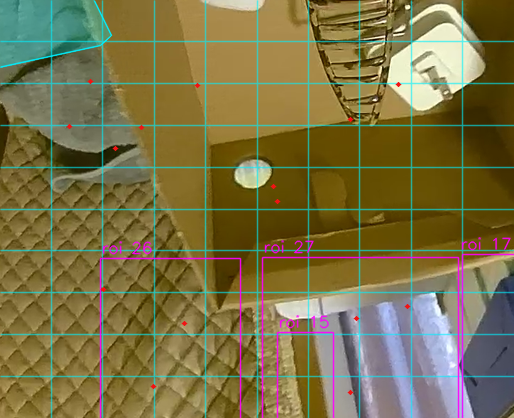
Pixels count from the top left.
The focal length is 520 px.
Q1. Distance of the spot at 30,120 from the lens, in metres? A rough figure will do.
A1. About 0.62 m.

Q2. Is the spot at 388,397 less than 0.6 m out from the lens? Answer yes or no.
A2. No.

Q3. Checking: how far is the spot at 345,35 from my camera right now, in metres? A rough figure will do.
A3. About 0.14 m.

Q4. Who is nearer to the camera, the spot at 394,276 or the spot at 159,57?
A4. The spot at 159,57.

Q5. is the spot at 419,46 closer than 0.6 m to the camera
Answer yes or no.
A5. Yes.

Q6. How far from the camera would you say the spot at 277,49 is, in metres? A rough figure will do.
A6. About 0.32 m.

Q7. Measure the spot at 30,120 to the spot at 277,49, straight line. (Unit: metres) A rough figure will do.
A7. About 0.42 m.

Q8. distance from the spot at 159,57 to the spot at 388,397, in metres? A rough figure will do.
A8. About 1.32 m.

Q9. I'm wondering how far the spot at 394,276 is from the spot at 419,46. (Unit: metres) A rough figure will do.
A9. About 0.13 m.

